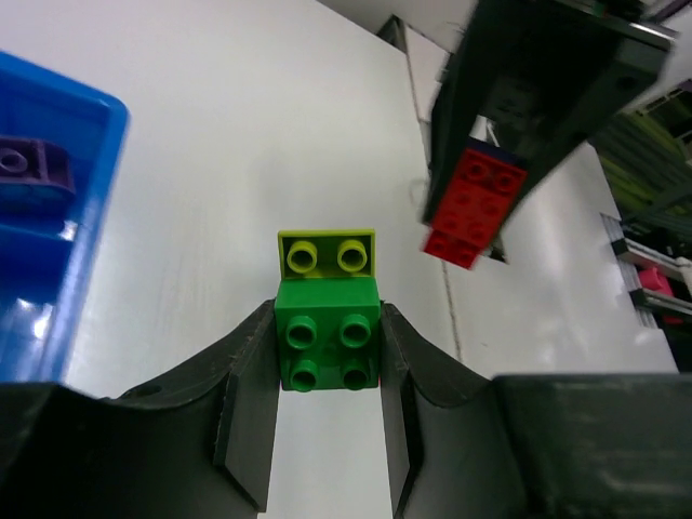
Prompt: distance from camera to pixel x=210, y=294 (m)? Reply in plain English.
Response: The camera sees pixel x=210, y=294 at a depth of 0.33 m.

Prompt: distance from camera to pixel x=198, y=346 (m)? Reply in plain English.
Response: The camera sees pixel x=198, y=346 at a depth of 0.31 m.

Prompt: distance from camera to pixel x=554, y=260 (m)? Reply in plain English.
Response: The camera sees pixel x=554, y=260 at a depth of 0.68 m.

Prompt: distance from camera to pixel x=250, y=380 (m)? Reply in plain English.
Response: The camera sees pixel x=250, y=380 at a depth of 0.09 m.

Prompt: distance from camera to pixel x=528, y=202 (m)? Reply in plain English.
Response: The camera sees pixel x=528, y=202 at a depth of 0.70 m.

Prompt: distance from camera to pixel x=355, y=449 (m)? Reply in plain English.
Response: The camera sees pixel x=355, y=449 at a depth of 0.35 m.

